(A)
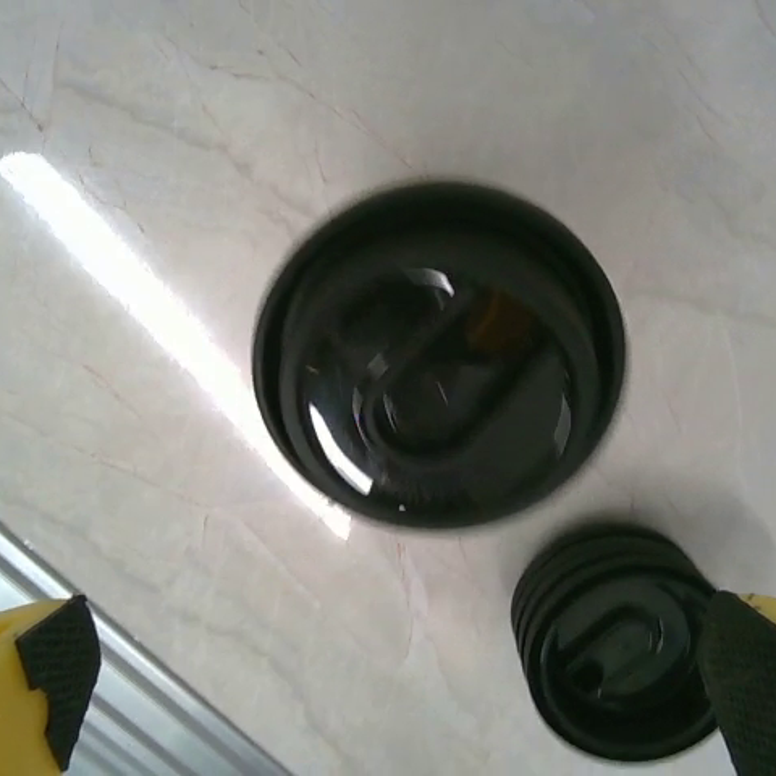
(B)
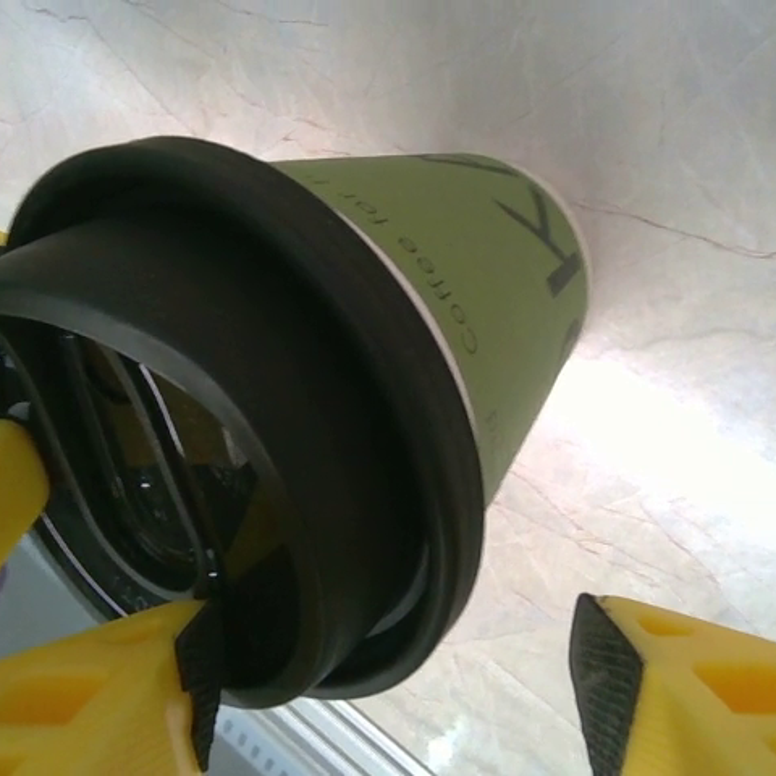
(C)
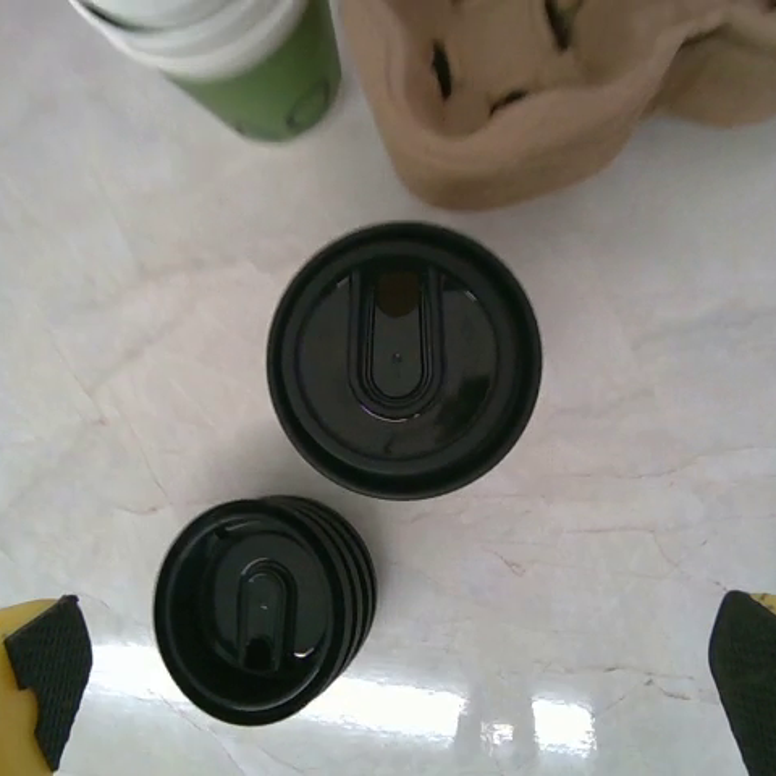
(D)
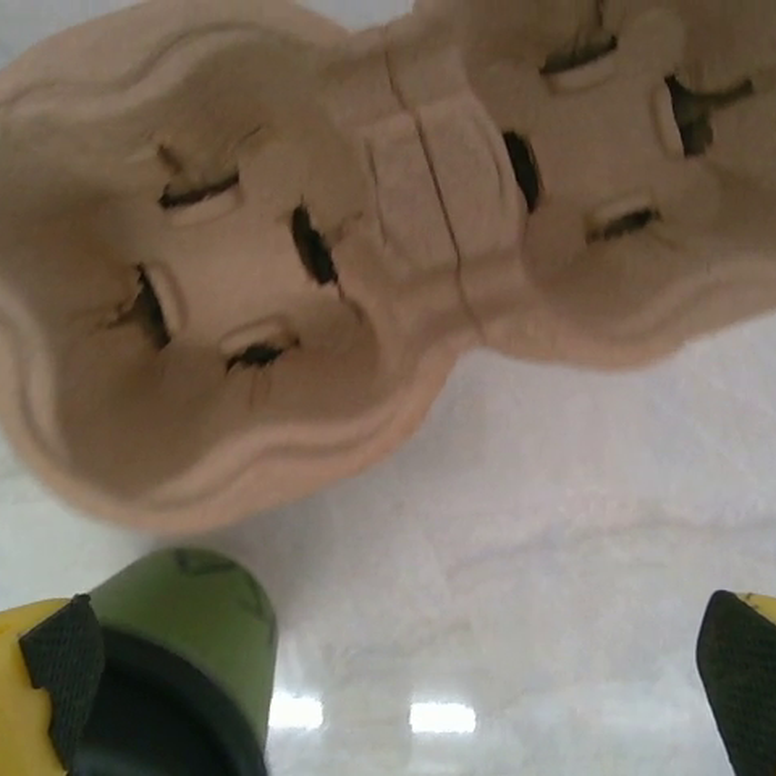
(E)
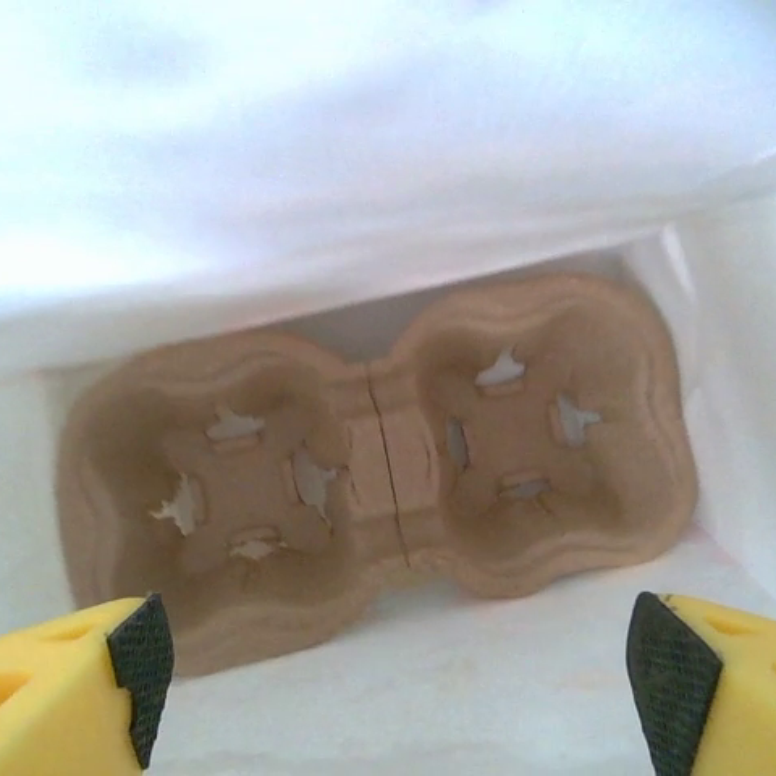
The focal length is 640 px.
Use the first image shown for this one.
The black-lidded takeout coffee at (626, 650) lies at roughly 275 mm from the camera.
